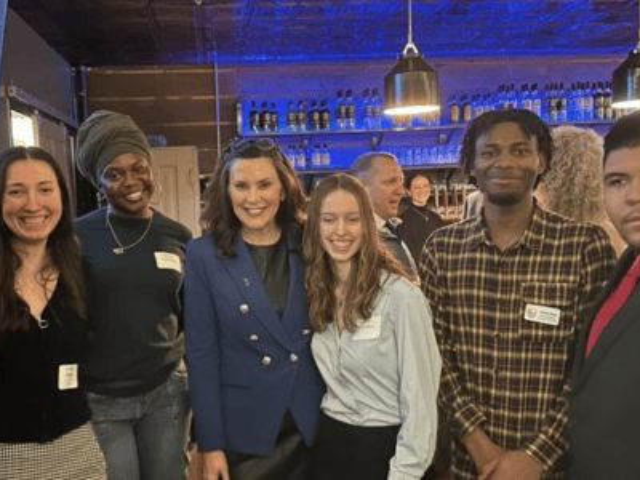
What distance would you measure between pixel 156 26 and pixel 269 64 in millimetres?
1626

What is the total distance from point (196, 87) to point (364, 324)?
5653mm

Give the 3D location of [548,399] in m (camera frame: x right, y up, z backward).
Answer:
(0.67, -0.47, -1.97)

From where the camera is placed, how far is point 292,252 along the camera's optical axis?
216 cm

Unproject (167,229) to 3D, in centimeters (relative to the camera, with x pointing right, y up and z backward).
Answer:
(-65, 4, -266)

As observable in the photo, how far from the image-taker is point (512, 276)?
204 cm

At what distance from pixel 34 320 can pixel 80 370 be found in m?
0.23

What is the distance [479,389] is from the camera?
2.06 m

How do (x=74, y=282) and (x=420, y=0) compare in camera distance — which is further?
(x=420, y=0)

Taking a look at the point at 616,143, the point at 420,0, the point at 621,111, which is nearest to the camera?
the point at 616,143

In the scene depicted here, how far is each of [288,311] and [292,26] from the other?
4467mm

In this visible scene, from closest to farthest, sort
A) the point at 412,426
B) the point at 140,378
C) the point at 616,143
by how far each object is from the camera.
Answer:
the point at 616,143 < the point at 412,426 < the point at 140,378

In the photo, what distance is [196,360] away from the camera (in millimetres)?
2073

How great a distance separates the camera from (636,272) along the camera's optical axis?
159 centimetres

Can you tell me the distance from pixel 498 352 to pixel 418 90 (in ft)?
7.94

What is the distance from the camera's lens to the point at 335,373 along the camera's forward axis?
6.56 feet

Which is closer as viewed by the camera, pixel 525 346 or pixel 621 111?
pixel 525 346

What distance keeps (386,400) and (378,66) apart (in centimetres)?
579

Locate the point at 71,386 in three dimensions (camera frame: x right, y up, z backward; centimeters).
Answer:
(-75, -44, -188)

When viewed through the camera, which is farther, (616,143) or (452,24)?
(452,24)

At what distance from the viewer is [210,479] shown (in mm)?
2043

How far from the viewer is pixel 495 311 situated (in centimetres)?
203

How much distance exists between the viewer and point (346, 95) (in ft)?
23.3
